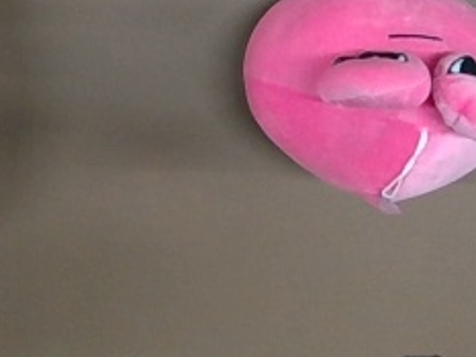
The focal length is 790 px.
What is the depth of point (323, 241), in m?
0.659
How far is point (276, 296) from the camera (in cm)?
67.4
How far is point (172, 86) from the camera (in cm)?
63.7
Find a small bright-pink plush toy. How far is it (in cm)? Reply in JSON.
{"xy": [385, 82], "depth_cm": 42.6}
